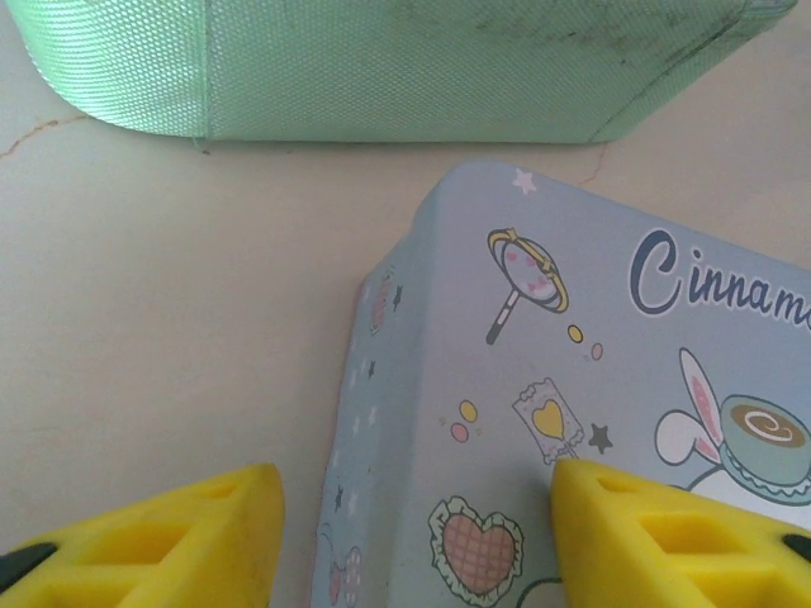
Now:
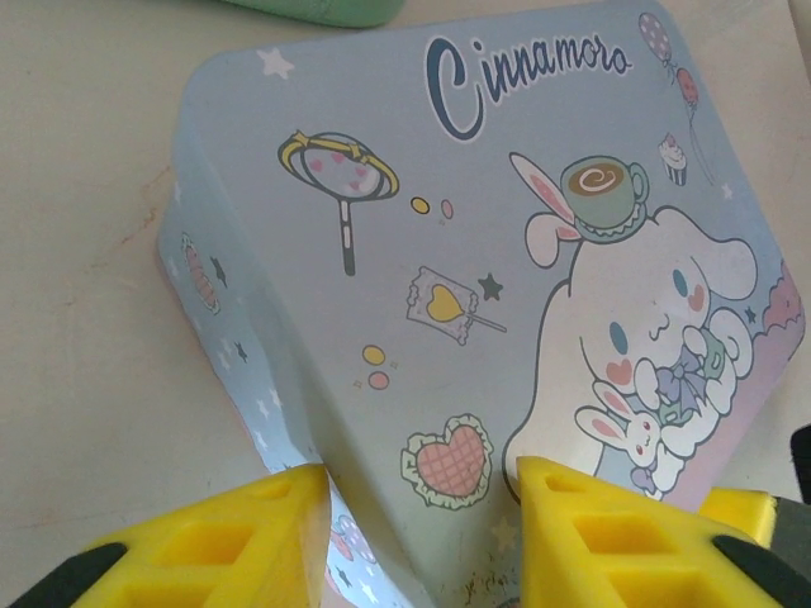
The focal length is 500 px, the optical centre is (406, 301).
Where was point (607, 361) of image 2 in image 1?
out of view
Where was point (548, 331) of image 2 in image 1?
out of view
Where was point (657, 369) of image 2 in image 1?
out of view
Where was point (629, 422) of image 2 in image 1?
out of view
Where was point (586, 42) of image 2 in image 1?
out of view
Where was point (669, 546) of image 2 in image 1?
on the gripper
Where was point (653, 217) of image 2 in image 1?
out of view
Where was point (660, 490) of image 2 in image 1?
out of view
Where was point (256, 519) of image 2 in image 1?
on the gripper
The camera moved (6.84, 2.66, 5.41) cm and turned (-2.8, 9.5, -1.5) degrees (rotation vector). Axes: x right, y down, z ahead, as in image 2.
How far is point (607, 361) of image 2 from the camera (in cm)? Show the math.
Match in image 1: out of view, so can't triangulate
Depth by eye ≈ 11.1 cm
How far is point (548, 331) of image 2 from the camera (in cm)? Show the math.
Match in image 1: out of view, so can't triangulate
Depth by eye ≈ 10.5 cm
